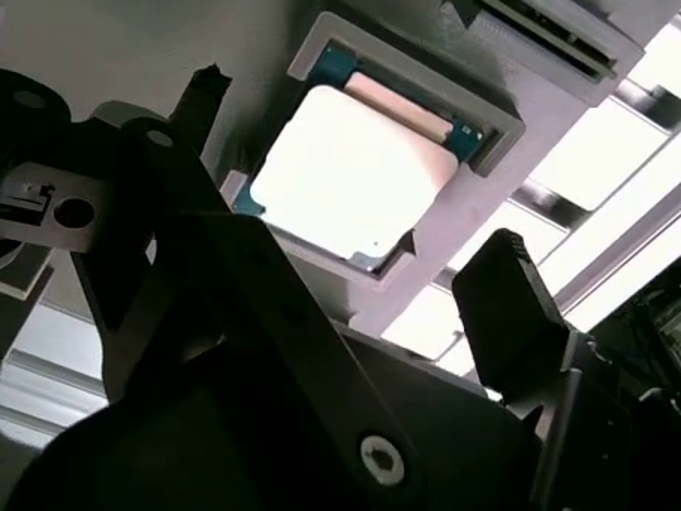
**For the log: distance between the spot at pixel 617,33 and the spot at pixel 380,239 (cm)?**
approx. 7.4 cm

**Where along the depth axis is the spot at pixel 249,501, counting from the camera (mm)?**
approx. 63 mm

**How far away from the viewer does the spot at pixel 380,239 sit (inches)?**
approx. 6.4 in

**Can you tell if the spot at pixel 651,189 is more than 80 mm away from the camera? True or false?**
true

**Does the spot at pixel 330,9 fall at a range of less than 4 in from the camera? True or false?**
false

